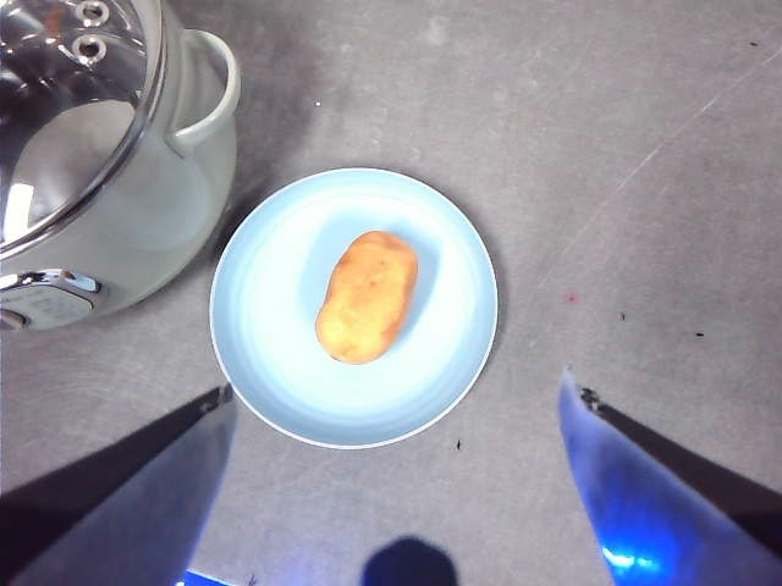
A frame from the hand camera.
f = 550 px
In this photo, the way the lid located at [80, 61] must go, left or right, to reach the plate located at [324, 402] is right.
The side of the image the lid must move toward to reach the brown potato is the right.
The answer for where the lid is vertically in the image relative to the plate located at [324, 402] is up.
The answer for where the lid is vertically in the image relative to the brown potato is up.
